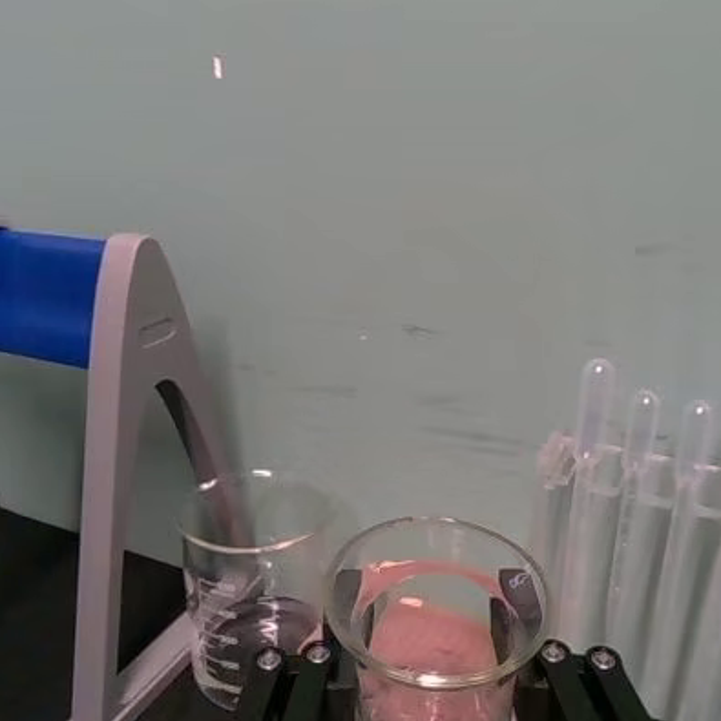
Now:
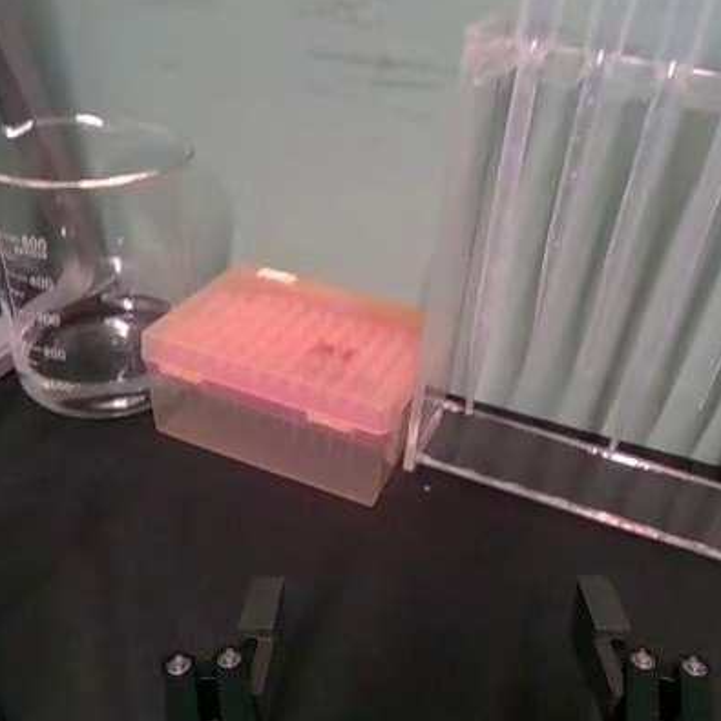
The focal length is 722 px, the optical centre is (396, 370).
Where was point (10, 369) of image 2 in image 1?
[186, 665]
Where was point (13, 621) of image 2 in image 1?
out of view
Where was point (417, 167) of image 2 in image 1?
[504, 507]
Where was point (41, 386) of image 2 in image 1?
[213, 685]
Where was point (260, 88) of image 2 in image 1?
[383, 448]
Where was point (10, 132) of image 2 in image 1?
[201, 487]
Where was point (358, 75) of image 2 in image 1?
[457, 444]
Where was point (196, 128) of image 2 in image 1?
[333, 472]
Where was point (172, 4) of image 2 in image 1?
[319, 392]
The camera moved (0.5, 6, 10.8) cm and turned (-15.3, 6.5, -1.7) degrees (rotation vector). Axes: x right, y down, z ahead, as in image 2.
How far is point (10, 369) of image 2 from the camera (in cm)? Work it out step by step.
Same point in image 1: (186, 665)
Lens distortion: small
Corrected for the turn = (186, 665) rotated by (15.3, -6.5, 1.7) degrees = (106, 457)
Disparity in x = 106 - 10 = 96 px
Pixels from centre = 106 - 396 = -290 px
Depth = (focal length × move right - pixels from centre × move ahead) / disparity = (722 × 0.5 - (-290) × 10.8) / 96 = (361 - (-3132)) / 96 = 3493 / 96 = 36.4 cm
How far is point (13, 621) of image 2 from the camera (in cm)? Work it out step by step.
Same point in image 1: out of view, so can't triangulate
Depth by eye ≈ 24.7 cm
